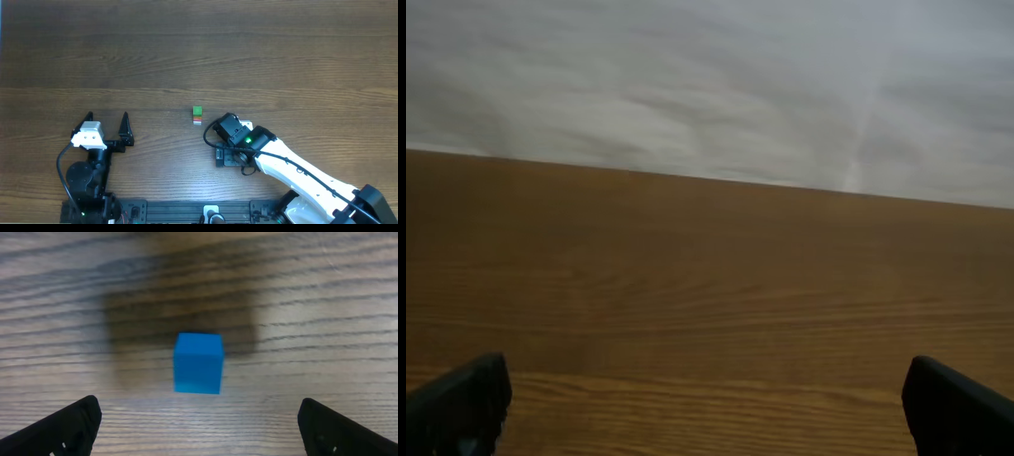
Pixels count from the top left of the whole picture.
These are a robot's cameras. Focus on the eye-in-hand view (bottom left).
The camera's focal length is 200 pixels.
Need the left-right offset of the blue cube seen at column 198, row 364 wrt the fingertips. Answer in cm. -> 0.2 cm left
How much reach is still needed along the approach axis to get level with the blue cube seen at column 198, row 364 (cm)? -> roughly 1.8 cm
